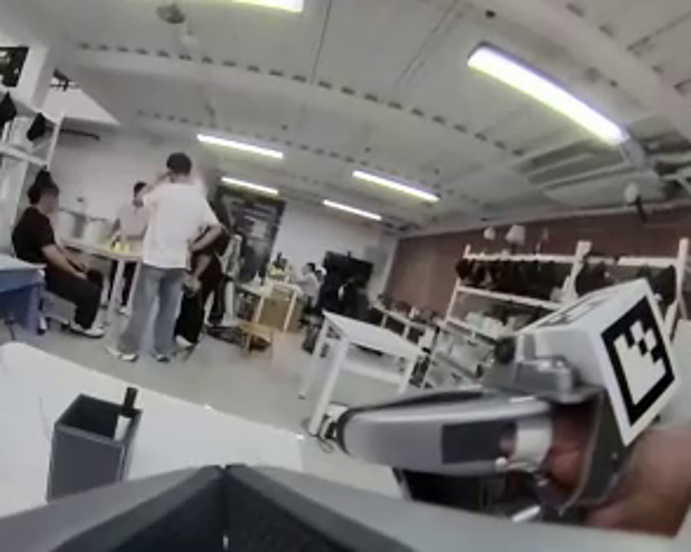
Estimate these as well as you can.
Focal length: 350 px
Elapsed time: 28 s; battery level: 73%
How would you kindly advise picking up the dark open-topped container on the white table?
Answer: Please grip it gently by its sides and keep it upright so that nothing inside falls out.
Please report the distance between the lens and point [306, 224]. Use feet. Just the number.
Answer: 15.9
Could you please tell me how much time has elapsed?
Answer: 28 seconds
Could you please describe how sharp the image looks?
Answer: Rather soft and blurry.
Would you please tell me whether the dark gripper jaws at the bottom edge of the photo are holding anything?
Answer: No, nothing can be seen held between the jaws at the bottom edge.
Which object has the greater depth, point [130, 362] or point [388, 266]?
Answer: point [388, 266]
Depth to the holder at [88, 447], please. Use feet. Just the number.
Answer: 0.9
